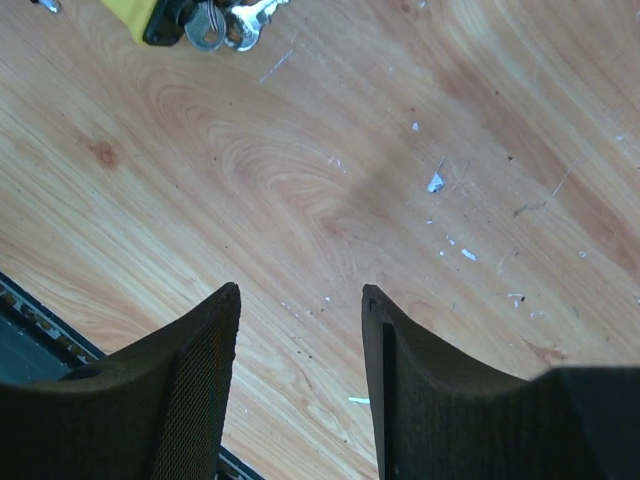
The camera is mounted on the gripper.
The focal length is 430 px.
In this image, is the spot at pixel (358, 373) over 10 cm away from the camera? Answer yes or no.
yes
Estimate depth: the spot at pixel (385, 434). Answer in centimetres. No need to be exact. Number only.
10
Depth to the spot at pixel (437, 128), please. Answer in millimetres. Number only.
200
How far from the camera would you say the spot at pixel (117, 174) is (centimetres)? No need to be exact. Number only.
23
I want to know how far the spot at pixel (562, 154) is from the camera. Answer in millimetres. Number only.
196
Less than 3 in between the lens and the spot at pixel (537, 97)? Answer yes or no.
no
